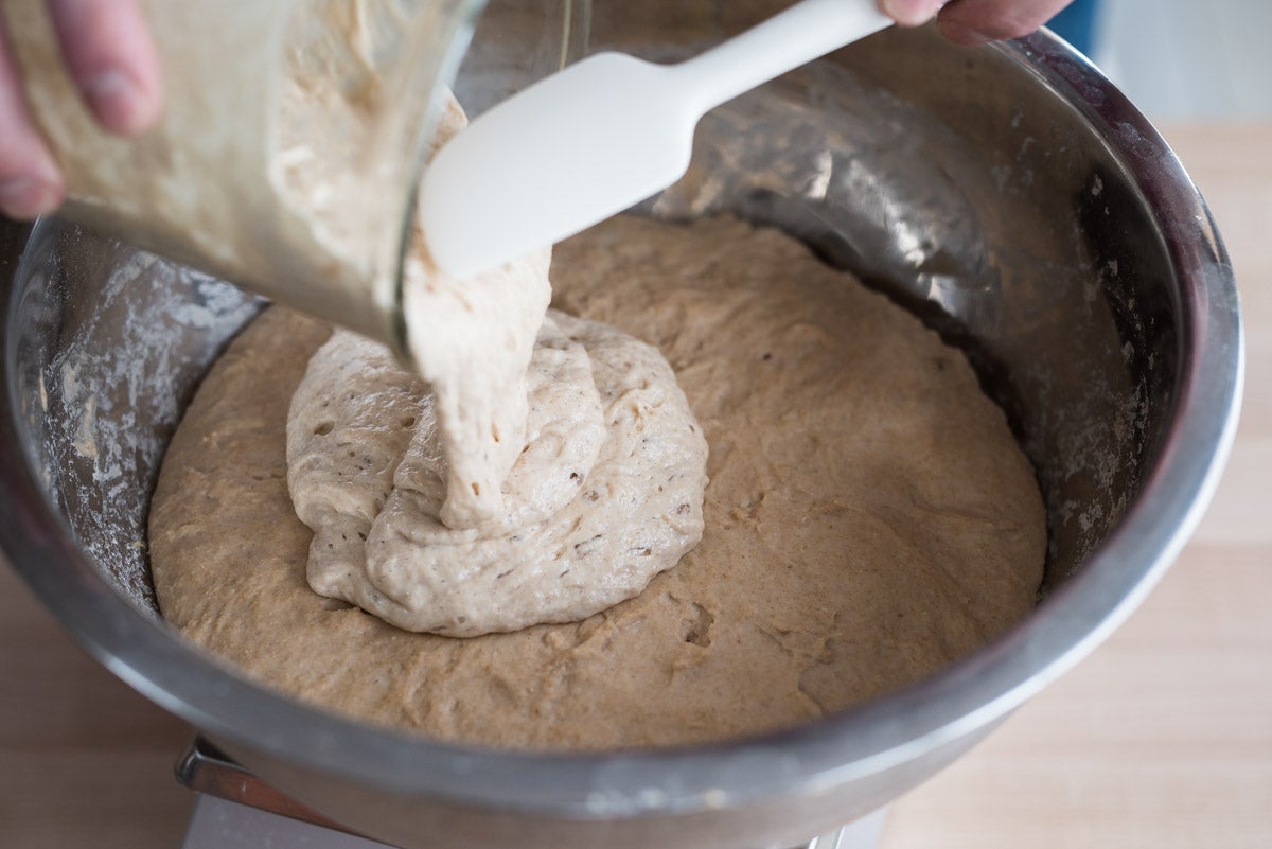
how long is the bread dough at [767, 580] actually, not in the image
a. 13.9 inches
b. 9.4 inches
Answer: b
